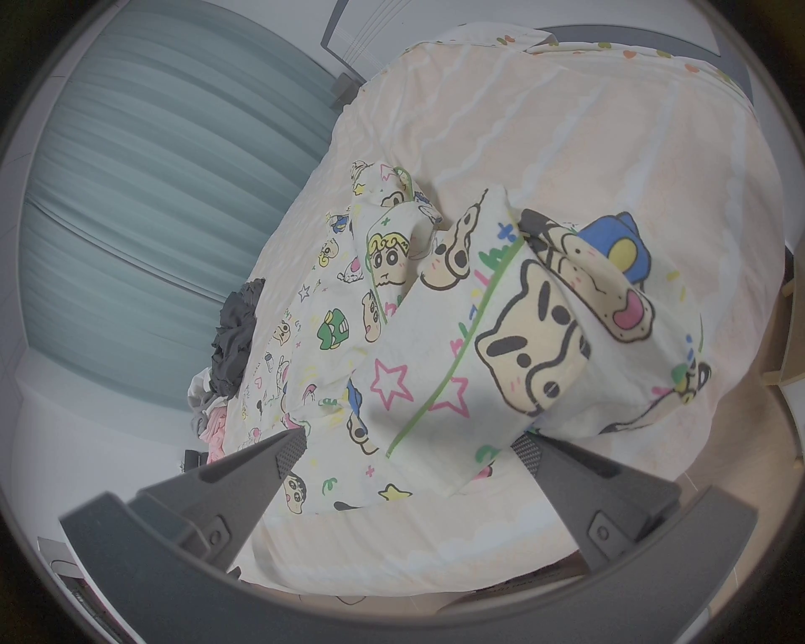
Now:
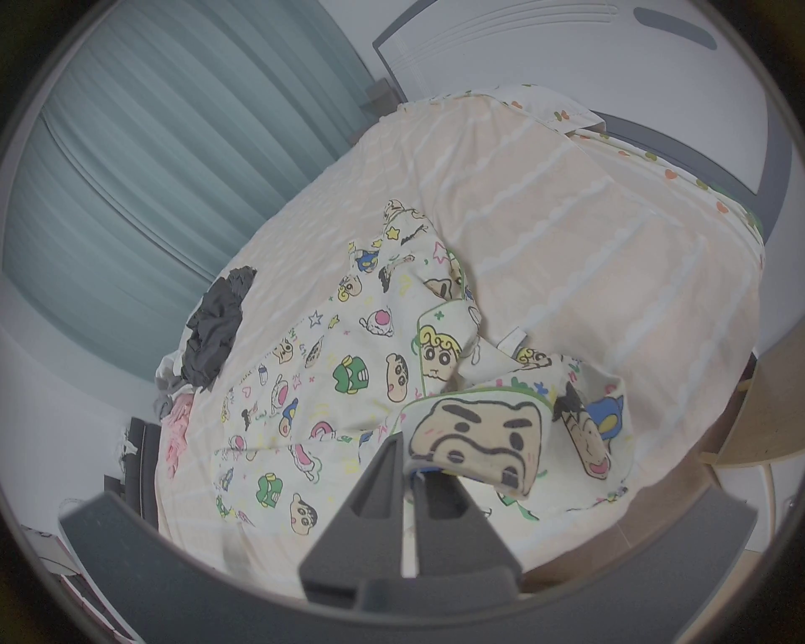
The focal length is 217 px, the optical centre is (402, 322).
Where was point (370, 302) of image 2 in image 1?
[345, 256]
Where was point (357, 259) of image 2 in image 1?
[333, 225]
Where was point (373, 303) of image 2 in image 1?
[348, 255]
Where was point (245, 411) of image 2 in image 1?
[259, 402]
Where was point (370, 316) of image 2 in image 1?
[346, 268]
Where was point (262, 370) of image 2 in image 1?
[268, 357]
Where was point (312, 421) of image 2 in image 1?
[302, 387]
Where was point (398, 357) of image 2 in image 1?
[370, 295]
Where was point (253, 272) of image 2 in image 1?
[262, 281]
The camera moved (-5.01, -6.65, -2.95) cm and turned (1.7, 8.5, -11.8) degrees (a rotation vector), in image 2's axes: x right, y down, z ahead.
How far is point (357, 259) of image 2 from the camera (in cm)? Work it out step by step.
Same point in image 1: (333, 225)
Lens distortion: too large to triangulate
Depth ≈ 32.7 cm
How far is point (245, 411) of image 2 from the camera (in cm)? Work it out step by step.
Same point in image 1: (259, 402)
Lens distortion: too large to triangulate
Depth ≈ 32.1 cm
